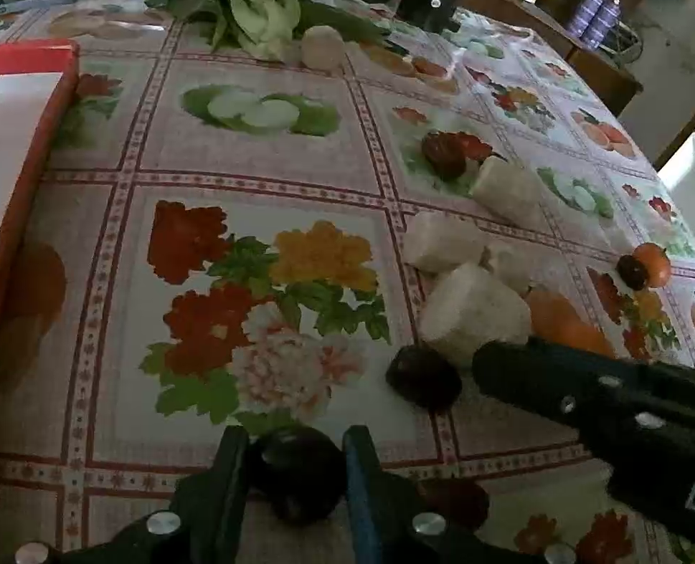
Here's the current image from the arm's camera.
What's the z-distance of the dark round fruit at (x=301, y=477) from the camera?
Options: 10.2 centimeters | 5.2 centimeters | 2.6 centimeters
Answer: 10.2 centimeters
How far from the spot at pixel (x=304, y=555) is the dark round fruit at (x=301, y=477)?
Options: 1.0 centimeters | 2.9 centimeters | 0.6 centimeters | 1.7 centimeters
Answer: 2.9 centimeters
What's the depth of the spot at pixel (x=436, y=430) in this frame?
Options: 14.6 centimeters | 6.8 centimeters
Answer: 14.6 centimeters
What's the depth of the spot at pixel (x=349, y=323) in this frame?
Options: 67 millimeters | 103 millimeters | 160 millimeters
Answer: 160 millimeters
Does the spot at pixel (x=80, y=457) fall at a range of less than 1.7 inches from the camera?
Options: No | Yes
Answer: No
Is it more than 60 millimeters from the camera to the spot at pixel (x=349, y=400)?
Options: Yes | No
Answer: Yes
